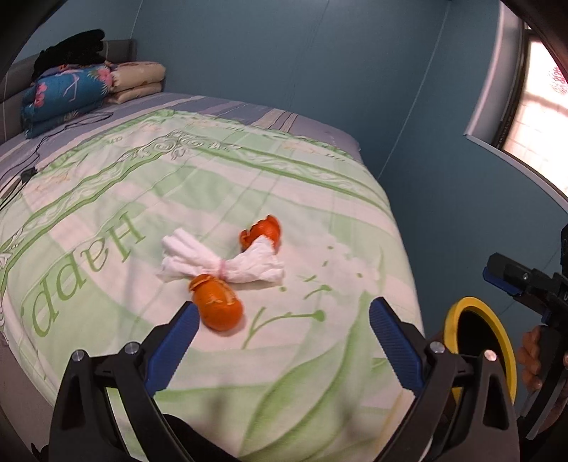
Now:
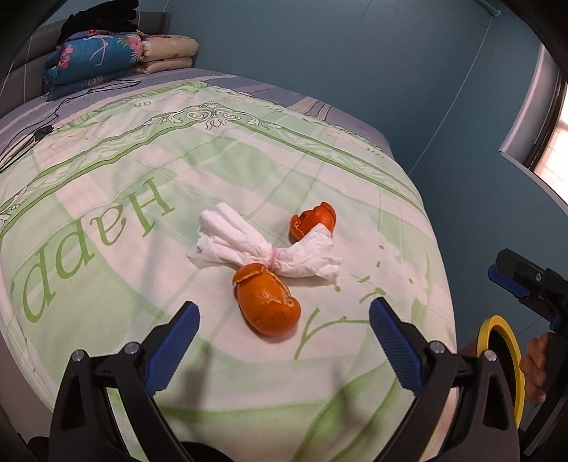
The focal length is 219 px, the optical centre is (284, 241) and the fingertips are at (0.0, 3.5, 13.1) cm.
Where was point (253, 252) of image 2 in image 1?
[204, 265]
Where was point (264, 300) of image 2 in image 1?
[208, 301]
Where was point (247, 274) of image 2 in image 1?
[196, 283]
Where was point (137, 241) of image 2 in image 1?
[118, 266]
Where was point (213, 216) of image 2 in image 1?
[172, 240]
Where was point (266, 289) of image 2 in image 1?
[212, 293]
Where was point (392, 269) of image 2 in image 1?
[340, 266]
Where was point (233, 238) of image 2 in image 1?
[187, 256]
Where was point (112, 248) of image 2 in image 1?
[100, 273]
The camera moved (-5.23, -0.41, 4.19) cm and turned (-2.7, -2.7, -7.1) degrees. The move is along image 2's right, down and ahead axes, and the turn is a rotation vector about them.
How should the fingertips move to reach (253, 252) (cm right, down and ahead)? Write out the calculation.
Match in image 1: (204, 265)
Lens distortion: too large to triangulate
Depth by eye ≈ 19.7 cm
Right of the camera = (x − centre x) × depth ÷ focal length = (253 − 284) × 19.7 ÷ 219 = -2.8 cm
Down from the camera = (y − centre y) × depth ÷ focal length = (252 − 241) × 19.7 ÷ 219 = 1.0 cm
Offset = (right, down, depth) − fingertips = (-2.8, 1.0, 19.7) − (0.0, 3.5, 13.1) = (-2.8, -2.5, 6.6) cm
If I closed now, would that point be between the fingertips? no
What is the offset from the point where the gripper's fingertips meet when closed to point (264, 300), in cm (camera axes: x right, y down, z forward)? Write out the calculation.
Match in image 1: (208, 301)
Lens distortion: too large to triangulate
Depth by eye ≈ 15.6 cm
Right of the camera = (x − centre x) × depth ÷ focal length = (264 − 284) × 15.6 ÷ 219 = -1.4 cm
Down from the camera = (y − centre y) × depth ÷ focal length = (300 − 241) × 15.6 ÷ 219 = 4.2 cm
Offset = (right, down, depth) − fingertips = (-1.4, 4.2, 15.6) − (0.0, 3.5, 13.1) = (-1.4, 0.7, 2.5) cm
If I closed now, would that point be between the fingertips? no
